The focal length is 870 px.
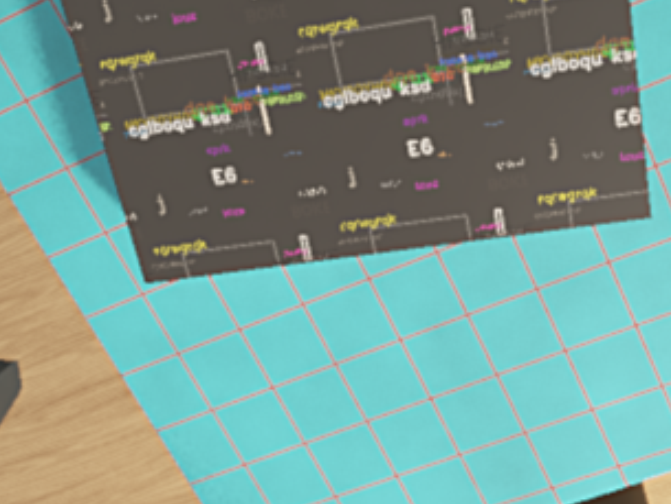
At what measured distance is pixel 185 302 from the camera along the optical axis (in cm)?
31.6

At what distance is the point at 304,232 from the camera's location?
0.270 m

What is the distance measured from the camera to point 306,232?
270 mm

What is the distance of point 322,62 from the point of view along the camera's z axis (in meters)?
0.247

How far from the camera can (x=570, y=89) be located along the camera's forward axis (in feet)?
0.783
